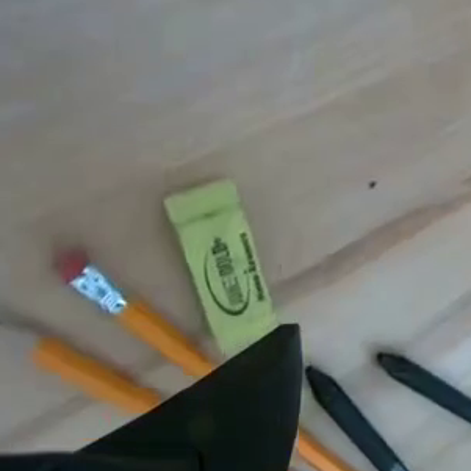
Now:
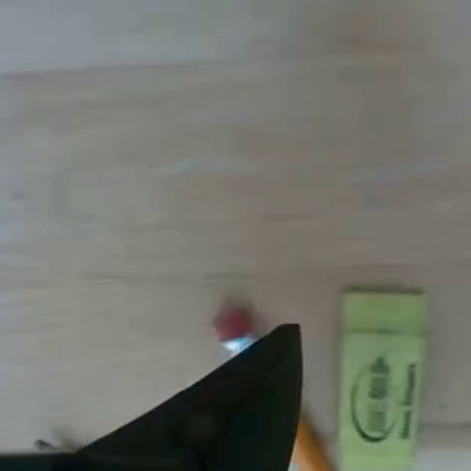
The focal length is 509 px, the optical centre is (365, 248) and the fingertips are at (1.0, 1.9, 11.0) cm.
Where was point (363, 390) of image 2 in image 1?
[213, 271]
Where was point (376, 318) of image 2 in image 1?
[199, 208]
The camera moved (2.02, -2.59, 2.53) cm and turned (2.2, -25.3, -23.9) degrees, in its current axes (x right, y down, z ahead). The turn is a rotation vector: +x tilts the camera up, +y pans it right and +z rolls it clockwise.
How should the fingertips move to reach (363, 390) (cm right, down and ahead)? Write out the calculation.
Match in image 1: (213, 271)
Lens distortion: small
Without the rotation = (213, 271) rotated by (-2.2, 25.3, 23.9) degrees = (436, 274)
Shift in y = 274 - 390 = -116 px
Pixels from centre = 274 - 248 = 26 px
Depth = (focal length * move down - pixels from centre * move ahead) / shift = (509 * (-2.59) - 26 * 2.53) / (-116) = (-1318.31 - 65.78) / (-116) = -1384.09 / (-116) = 11.9 cm
Right of the camera = (x - centre x) * depth / focal length = (363 - 365) * 11.9 / 509 = 0.0 cm
Down from the camera = (y - centre y) * depth / focal length = (390 - 248) * 11.9 / 509 = 3.3 cm
From the fingertips = (right, down, depth) - fingertips = (0.0, 3.3, 11.9) - (1.0, 1.9, 11.0) = (-1.0, 1.4, 0.9) cm
Between the fingers? maybe
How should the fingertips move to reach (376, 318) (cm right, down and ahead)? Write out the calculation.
Match in image 1: (199, 208)
Lens distortion: small
Without the rotation = (199, 208) rotated by (-2.2, 25.3, 23.9) degrees = (449, 213)
Shift in y = 213 - 318 = -105 px
Pixels from centre = 213 - 248 = -35 px
Depth = (focal length * move down - pixels from centre * move ahead) / shift = (509 * (-2.59) - (-35) * 2.53) / (-105) = (-1318.31 - (-88.55)) / (-105) = -1229.76 / (-105) = 11.7 cm
Right of the camera = (x - centre x) * depth / focal length = (376 - 365) * 11.7 / 509 = 0.3 cm
Down from the camera = (y - centre y) * depth / focal length = (318 - 248) * 11.7 / 509 = 1.6 cm
From the fingertips = (right, down, depth) - fingertips = (0.3, 1.6, 11.7) - (1.0, 1.9, 11.0) = (-0.7, -0.3, 0.7) cm
Between the fingers? maybe
